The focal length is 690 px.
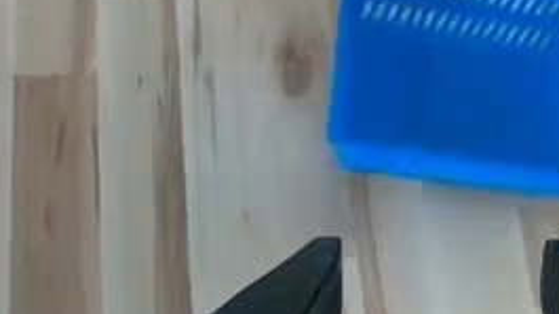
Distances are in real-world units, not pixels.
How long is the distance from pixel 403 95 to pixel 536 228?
0.355 ft

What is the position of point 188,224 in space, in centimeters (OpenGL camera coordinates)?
(-4.7, -3.6, -37.8)

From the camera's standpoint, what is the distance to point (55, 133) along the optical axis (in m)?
0.39

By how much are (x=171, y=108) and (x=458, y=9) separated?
0.553 ft

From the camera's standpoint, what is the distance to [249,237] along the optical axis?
37.6 cm

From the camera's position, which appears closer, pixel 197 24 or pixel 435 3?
pixel 435 3

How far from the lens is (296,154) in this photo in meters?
0.39

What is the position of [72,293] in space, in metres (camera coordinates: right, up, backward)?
(-0.103, -0.070, -0.369)

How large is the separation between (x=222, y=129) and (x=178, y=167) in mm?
32

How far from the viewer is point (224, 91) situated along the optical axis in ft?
1.31

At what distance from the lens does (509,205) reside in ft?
1.25

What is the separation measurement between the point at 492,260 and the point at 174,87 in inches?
8.03

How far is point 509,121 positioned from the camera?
38.4cm

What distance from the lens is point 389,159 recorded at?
0.33 metres

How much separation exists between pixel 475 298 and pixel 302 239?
0.330ft

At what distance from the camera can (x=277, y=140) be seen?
39.0 cm

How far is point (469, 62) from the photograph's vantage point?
1.279 feet

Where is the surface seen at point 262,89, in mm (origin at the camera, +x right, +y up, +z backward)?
(-8, 39, -398)

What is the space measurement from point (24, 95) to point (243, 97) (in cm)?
11.7
